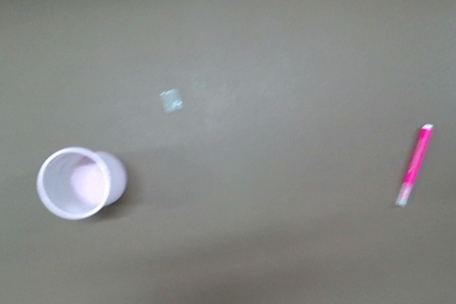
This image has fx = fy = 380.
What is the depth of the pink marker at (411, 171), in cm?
58.7
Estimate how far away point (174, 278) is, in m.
0.589
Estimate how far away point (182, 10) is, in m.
0.545
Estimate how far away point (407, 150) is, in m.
0.589
